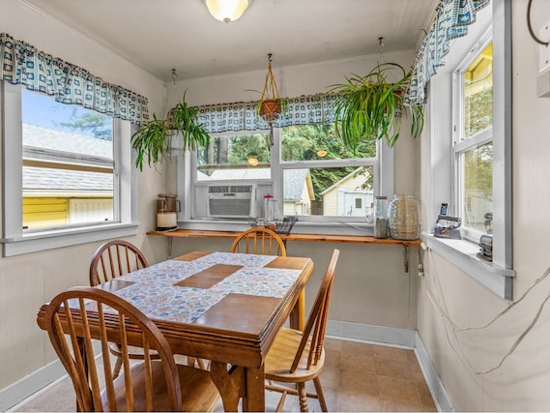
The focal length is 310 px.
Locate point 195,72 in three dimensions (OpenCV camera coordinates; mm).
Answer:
(-744, -1254, 2823)

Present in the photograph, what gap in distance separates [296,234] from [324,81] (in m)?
1.35

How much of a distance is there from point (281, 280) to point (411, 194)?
4.93ft

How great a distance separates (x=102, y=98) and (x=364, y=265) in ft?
8.10

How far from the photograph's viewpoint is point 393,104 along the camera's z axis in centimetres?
199

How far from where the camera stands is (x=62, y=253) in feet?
6.74

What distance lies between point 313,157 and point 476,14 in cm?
159

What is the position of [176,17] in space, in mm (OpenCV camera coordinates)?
(-648, -1235, 1977)

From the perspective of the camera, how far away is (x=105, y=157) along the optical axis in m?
2.56

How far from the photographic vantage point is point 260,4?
1.86 m

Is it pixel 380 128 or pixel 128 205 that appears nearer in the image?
pixel 380 128

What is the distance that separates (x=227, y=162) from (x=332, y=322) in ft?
5.83

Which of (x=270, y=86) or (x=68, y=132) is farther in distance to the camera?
(x=270, y=86)

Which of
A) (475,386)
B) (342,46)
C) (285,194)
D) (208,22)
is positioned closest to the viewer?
(475,386)

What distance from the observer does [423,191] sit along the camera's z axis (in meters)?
2.25

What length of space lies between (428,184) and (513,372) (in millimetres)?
1288

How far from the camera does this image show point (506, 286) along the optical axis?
1.05 m

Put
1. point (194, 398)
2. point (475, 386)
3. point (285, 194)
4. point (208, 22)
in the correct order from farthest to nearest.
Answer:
point (285, 194)
point (208, 22)
point (475, 386)
point (194, 398)

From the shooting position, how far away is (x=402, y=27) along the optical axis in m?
2.16

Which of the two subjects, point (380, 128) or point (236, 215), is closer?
point (380, 128)

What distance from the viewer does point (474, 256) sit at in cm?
131

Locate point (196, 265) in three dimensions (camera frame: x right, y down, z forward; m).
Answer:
(-0.47, 0.35, 1.80)

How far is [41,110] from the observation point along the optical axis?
6.62 ft
